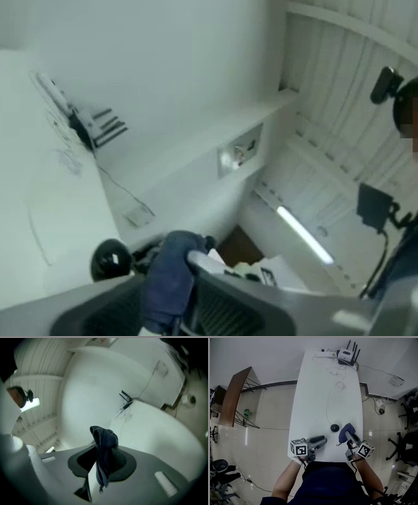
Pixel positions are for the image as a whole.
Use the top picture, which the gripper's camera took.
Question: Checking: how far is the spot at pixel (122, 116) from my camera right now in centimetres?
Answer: 93.8 cm.

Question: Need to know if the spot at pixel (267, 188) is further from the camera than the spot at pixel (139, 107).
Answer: Yes.

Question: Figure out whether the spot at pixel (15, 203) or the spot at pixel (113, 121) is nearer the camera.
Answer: The spot at pixel (15, 203).

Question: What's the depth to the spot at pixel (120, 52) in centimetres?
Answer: 72.4 cm.

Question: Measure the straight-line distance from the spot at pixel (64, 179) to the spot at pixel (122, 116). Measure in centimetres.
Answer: 76.5 cm.

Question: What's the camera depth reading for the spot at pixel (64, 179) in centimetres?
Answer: 29.2 cm.

